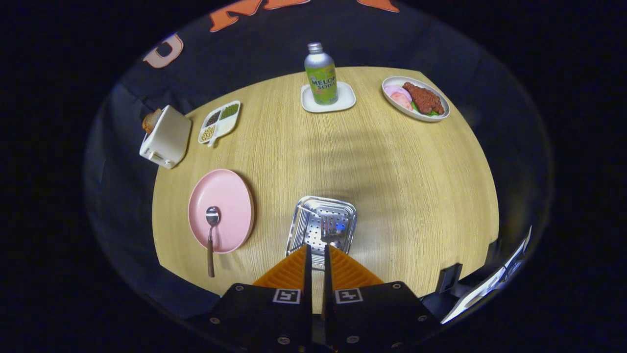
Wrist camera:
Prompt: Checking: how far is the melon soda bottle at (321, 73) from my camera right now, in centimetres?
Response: Approximately 24.2 centimeters.

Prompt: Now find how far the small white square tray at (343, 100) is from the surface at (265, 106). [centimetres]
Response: Approximately 22.9 centimeters.

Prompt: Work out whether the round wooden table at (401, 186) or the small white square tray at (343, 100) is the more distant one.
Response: The small white square tray.

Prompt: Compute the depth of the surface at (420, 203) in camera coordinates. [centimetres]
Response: Approximately 24.9 centimeters.

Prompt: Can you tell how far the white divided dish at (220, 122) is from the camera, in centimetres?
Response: Approximately 40.1 centimeters.

